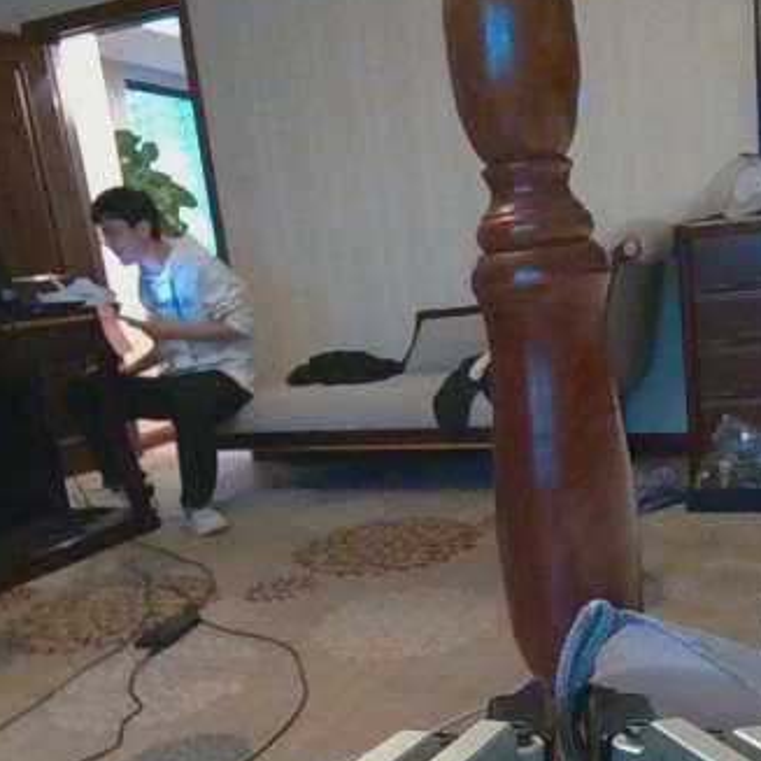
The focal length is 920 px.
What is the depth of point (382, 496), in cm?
347.5
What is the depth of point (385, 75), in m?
3.69
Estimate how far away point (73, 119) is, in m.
4.36
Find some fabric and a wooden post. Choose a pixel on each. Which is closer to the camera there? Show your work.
Fabric: at (196, 289), depth ≈ 331.8 cm
Wooden post: at (564, 475), depth ≈ 59.7 cm
Comparison: 59.7 < 331.8
Closer: wooden post
